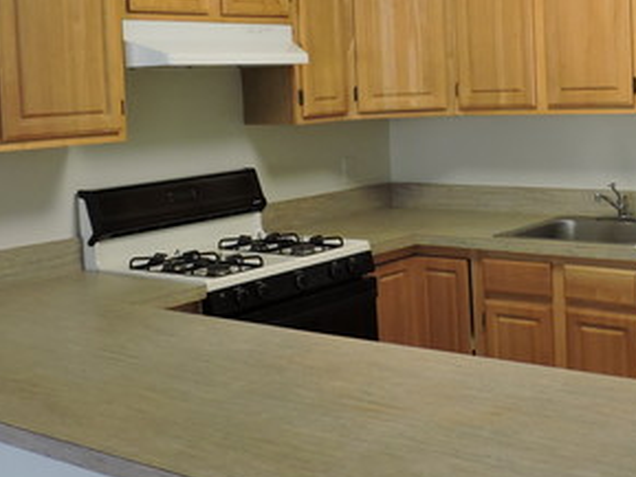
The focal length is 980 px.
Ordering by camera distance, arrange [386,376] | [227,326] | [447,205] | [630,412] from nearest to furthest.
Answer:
[630,412]
[386,376]
[227,326]
[447,205]

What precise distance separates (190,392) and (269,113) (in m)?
2.04

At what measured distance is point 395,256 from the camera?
12.6 feet

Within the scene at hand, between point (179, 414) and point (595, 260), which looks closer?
point (179, 414)

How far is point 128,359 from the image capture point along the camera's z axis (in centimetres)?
235

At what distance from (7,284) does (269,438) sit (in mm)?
1836

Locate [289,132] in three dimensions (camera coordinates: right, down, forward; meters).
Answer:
(-0.12, -0.46, 4.25)

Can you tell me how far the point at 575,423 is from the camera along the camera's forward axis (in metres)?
1.69

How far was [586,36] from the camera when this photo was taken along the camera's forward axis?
12.1 ft

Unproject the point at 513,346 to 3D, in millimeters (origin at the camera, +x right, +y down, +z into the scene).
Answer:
(752, 414, 3752)

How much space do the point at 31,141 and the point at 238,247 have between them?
0.93 metres

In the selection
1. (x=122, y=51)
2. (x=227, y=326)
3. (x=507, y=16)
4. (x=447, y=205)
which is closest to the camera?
(x=227, y=326)

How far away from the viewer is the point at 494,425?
5.61 feet

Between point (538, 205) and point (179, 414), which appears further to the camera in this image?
point (538, 205)

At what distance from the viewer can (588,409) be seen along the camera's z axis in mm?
1745

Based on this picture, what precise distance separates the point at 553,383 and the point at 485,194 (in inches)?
105

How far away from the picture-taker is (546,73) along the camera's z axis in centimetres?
383

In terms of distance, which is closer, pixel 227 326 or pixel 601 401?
pixel 601 401

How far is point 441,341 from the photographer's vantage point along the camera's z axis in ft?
13.0

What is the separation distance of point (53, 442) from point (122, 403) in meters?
0.20

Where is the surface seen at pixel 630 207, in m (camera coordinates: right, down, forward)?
(1.31, -0.12, 3.99)

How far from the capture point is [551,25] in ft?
12.4

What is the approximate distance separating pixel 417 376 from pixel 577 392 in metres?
0.33
